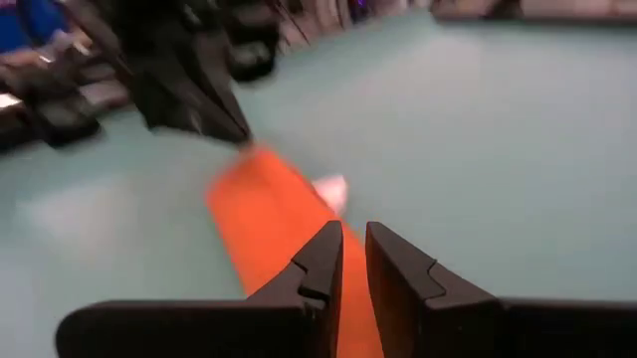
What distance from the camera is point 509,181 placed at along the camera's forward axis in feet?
0.679

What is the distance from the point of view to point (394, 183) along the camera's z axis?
24.0 centimetres

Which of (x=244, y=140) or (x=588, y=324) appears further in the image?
(x=244, y=140)

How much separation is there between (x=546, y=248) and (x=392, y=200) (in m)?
0.093

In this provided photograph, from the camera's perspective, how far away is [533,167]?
0.691 ft

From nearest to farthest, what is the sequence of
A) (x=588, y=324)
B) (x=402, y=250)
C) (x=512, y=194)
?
(x=588, y=324) < (x=402, y=250) < (x=512, y=194)

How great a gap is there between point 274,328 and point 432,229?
0.574 feet

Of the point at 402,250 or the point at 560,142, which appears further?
the point at 560,142

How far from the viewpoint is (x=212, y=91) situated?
0.246 metres

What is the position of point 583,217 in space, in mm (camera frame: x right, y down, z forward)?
(139, 19, 167)

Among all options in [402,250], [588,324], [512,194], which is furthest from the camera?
[512,194]

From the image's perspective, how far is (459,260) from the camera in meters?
0.169

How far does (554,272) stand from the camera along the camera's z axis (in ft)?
0.483

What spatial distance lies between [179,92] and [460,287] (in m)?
0.227

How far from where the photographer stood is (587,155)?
0.673 feet

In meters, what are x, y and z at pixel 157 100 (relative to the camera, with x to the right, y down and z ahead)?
(-0.116, -0.057, 0.229)

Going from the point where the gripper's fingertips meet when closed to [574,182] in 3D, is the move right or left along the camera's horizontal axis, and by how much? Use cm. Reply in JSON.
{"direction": "right", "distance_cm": 14.1}

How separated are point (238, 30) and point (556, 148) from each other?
0.258 m

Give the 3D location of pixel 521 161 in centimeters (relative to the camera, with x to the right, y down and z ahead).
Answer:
(13.8, -1.3, 21.9)

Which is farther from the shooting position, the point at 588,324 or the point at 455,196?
the point at 455,196

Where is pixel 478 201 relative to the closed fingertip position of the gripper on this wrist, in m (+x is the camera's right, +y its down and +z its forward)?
(0.088, -0.006, 0.091)

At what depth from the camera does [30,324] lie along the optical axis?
219 millimetres

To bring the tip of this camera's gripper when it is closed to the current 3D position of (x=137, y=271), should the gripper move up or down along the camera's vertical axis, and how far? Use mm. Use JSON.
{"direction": "down", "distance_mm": 48}

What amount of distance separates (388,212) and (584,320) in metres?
0.183

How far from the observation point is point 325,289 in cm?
6.2

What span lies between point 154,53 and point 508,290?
0.270m

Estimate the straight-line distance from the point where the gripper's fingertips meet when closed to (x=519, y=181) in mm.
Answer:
152
